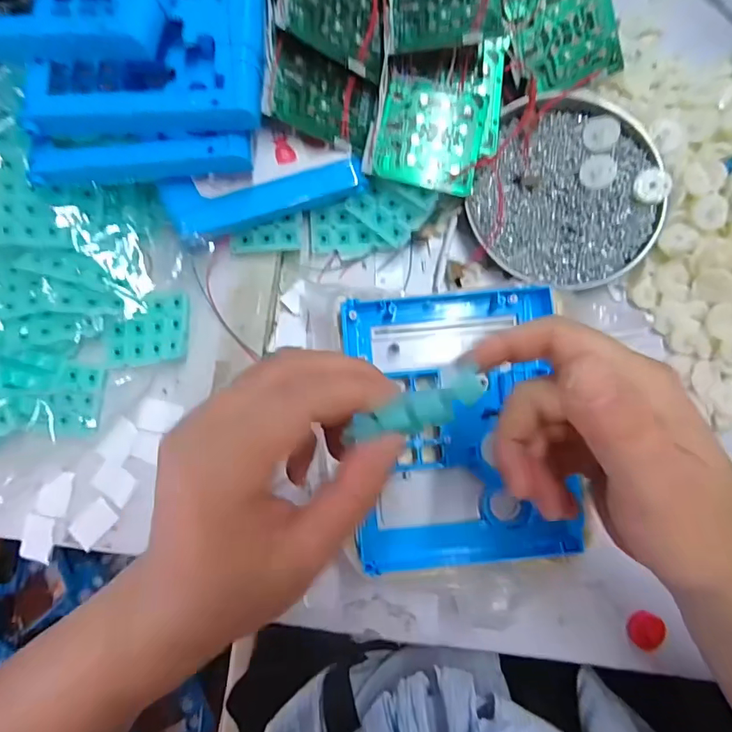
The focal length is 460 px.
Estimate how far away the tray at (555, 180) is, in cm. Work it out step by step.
Endpoints: (464, 201), (669, 201)
Physical size ≈ 14.3 cm
Size in the image = 669 - 464 = 205 px
Distance from the camera = focal length · physical size / size in the image = 460 · 14.3 / 205 = 32.1 cm
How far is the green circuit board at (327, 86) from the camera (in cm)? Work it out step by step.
Endpoints: (269, 72), (369, 126)
Physical size ≈ 7.3 cm
Size in the image = √((369 - 269)² + (126 - 72)²) = 114 px
Distance from the camera = focal length · physical size / size in the image = 460 · 7.3 / 114 = 29.5 cm
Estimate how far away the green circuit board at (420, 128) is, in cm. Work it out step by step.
Endpoints: (440, 82), (417, 186)
Physical size ≈ 7.2 cm
Size in the image = √((440 - 417)² + (186 - 82)²) = 107 px
Distance from the camera = focal length · physical size / size in the image = 460 · 7.2 / 107 = 31.0 cm
